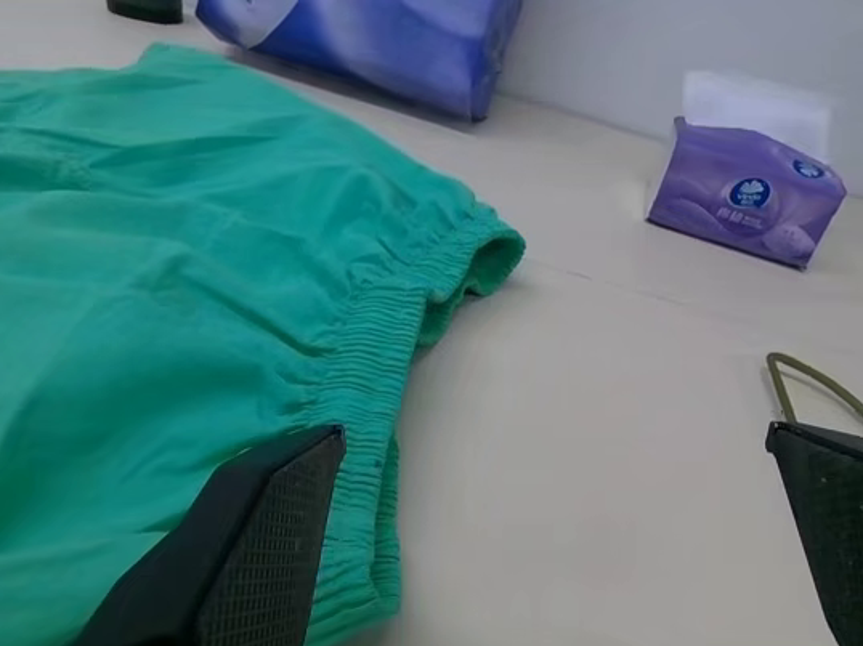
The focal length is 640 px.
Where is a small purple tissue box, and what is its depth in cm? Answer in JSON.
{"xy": [741, 191], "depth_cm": 45.8}
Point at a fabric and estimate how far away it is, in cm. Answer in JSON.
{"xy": [223, 268], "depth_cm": 21.8}
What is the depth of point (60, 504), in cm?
14.2
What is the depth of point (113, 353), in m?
0.165
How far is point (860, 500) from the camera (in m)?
0.079
